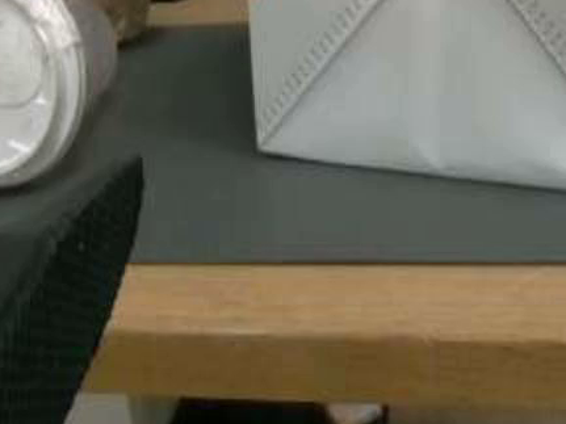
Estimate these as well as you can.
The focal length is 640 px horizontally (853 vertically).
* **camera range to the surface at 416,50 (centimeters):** 27.9
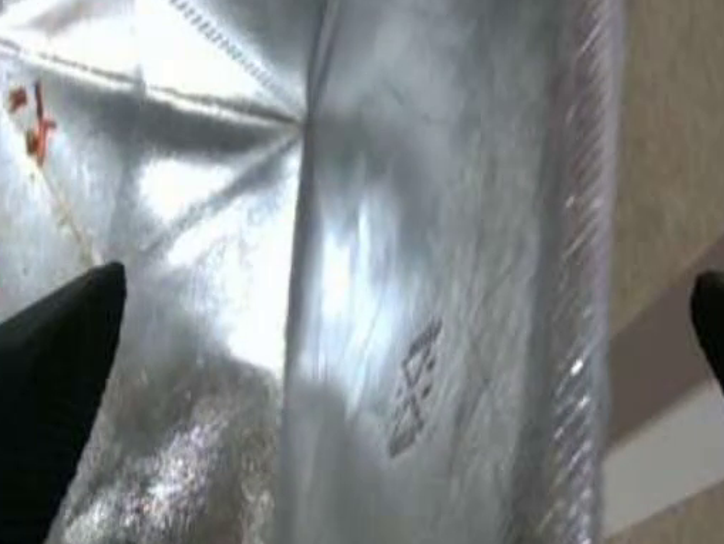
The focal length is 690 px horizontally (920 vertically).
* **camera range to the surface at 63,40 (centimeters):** 36.9
